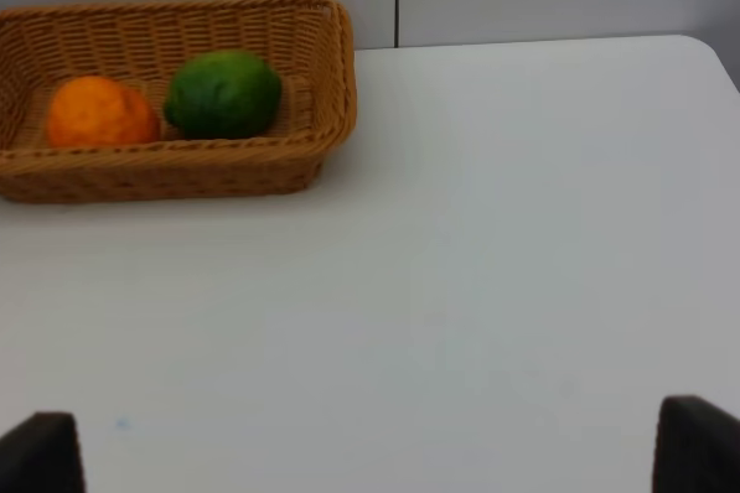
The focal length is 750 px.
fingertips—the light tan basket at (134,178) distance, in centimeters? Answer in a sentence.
The gap is 43.5 centimetres.

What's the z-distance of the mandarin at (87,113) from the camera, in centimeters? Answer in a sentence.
It's about 50.5 centimetres away.

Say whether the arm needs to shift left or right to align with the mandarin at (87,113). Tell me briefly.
Hmm, left.

